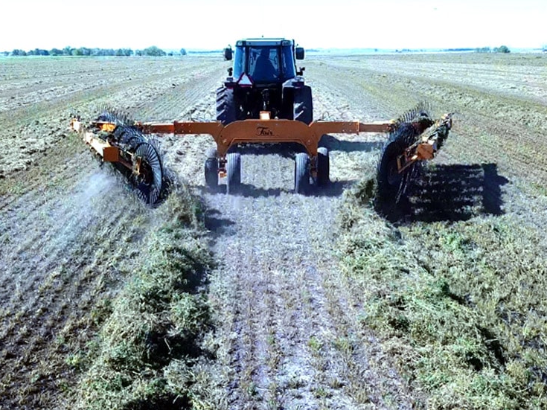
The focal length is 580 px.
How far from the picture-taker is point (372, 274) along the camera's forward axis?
5773 millimetres

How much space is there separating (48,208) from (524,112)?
15.0m

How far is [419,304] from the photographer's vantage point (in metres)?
4.94

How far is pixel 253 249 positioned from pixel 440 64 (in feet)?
194

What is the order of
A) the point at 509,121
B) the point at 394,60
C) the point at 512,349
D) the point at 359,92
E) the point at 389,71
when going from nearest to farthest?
the point at 512,349
the point at 509,121
the point at 359,92
the point at 389,71
the point at 394,60

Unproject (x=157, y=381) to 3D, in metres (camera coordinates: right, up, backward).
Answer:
(-0.80, -1.21, -3.98)

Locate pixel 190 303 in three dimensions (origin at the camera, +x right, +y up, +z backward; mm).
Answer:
(-733, -872, -5155)

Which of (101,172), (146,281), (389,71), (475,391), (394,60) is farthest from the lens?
(394,60)

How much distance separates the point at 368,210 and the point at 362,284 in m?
2.16

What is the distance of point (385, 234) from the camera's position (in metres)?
6.80

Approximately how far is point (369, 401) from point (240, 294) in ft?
6.37

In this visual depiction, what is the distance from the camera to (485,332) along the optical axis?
184 inches

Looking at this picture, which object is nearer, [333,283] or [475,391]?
[475,391]

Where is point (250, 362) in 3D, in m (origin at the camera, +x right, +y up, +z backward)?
(-0.17, -1.18, -4.35)

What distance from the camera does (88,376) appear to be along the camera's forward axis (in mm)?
4021

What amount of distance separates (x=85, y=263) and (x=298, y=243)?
2396 mm

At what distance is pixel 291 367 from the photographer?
428cm

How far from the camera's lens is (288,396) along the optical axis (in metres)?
3.95

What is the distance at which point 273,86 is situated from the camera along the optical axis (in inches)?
436

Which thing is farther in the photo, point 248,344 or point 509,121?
point 509,121

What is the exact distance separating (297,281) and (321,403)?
6.53ft

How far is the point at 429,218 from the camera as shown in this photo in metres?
7.73

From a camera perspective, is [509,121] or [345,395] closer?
[345,395]
